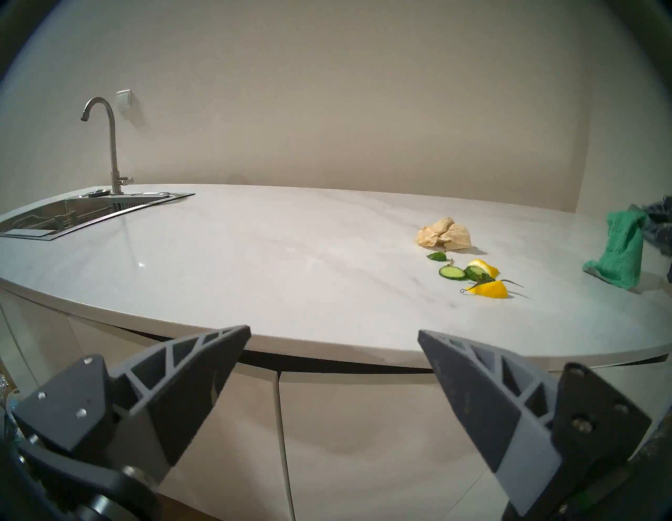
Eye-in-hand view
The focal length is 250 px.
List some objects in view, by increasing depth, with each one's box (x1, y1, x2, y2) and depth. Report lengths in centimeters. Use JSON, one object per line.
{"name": "yellow lemon piece", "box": [465, 281, 508, 298], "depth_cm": 22.3}
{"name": "cucumber slice", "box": [464, 265, 495, 283], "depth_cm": 25.5}
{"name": "cucumber slice", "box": [439, 265, 465, 280], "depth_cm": 27.0}
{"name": "crumpled beige paper", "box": [415, 217, 472, 251], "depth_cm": 33.3}
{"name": "metal faucet", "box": [81, 97, 132, 195], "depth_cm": 69.8}
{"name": "white wall socket", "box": [116, 90, 132, 113], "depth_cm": 92.1}

